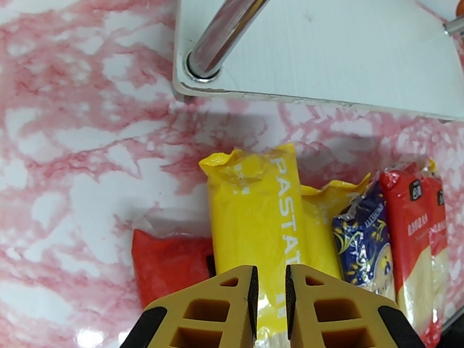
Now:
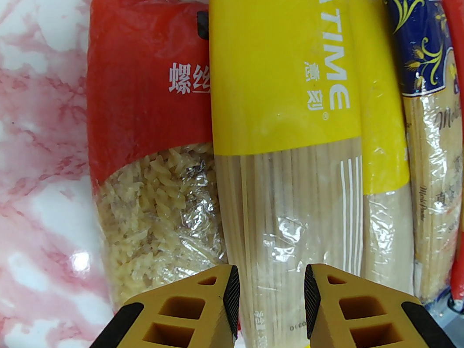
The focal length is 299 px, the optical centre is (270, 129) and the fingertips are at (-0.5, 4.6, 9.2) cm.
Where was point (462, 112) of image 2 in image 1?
[395, 278]
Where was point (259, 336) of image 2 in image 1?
out of view
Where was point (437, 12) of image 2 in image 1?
[374, 229]
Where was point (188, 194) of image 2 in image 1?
out of view
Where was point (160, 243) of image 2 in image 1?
out of view
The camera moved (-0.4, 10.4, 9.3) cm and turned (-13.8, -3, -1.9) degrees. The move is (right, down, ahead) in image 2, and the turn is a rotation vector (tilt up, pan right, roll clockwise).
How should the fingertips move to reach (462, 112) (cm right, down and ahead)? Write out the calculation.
Same point in image 1: (395, 278)
Lens distortion: too large to triangulate
Depth by eye ≈ 18.7 cm
Right of the camera ≈ 14.5 cm
Down from the camera ≈ -1.3 cm
Offset = (right, down, depth) - fingertips = (14.5, -1.3, 18.7) - (-0.5, 4.6, 9.2) = (15.0, -5.9, 9.5) cm
Between the fingers? no
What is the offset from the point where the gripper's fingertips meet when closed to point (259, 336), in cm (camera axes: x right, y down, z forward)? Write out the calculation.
Same point in image 1: out of view, so can't triangulate
Depth by eye ≈ 12.9 cm
Right of the camera ≈ -0.6 cm
Down from the camera ≈ 11.1 cm
Offset = (right, down, depth) - fingertips = (-0.6, 11.1, 12.9) - (-0.5, 4.6, 9.2) = (-0.1, 6.5, 3.7) cm
Between the fingers? no
